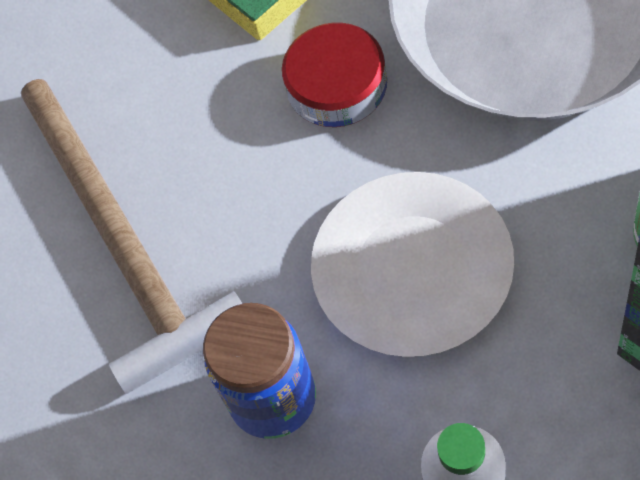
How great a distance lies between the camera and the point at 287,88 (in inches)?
43.70

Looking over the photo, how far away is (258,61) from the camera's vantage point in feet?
3.82

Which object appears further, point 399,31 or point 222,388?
point 399,31

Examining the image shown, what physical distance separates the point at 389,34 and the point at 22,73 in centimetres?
32.1

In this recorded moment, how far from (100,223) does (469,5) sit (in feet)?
1.18

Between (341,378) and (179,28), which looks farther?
(179,28)

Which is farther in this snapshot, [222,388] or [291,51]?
[291,51]

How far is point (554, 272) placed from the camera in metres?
1.04

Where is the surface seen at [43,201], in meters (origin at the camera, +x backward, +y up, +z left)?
(-1.129, 0.032, 0.229)

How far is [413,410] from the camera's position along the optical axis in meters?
1.01

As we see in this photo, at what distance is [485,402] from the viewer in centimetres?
100.6

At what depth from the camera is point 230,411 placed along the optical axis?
3.223 feet

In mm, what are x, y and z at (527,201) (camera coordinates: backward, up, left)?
(-1073, 30, -163)

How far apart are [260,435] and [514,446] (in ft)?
0.61

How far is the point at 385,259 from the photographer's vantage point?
1.06 metres

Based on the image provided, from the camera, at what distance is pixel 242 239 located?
1.09 meters

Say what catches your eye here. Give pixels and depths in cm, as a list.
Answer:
- bottle [463,455]: 85.0 cm
- hammer [124,251]: 107.0 cm

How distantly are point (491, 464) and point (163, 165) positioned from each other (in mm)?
407
